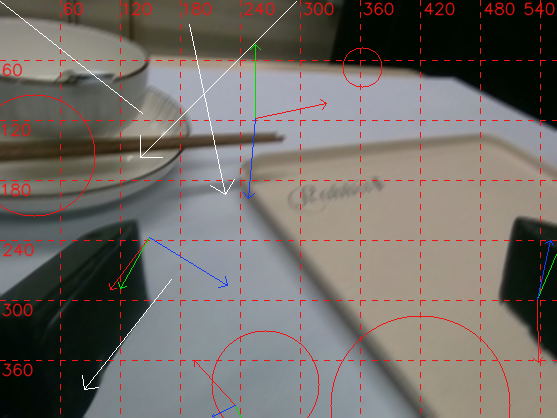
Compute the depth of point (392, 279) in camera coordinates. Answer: Measured from the camera, point (392, 279) is 23.8 cm away.
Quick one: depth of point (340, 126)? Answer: The z-distance from the camera to point (340, 126) is 42.0 cm.
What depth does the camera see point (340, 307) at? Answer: Point (340, 307) has a depth from the camera of 20.8 cm.
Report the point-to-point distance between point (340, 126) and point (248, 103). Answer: distance from point (340, 126) to point (248, 103) is roughly 10.5 cm
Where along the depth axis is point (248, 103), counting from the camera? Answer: Point (248, 103) is at a depth of 41.2 cm.
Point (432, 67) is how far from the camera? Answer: Point (432, 67) is at a depth of 106.7 cm.
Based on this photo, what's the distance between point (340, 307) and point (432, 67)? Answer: Measured point to point, point (340, 307) and point (432, 67) are 105.5 cm apart.
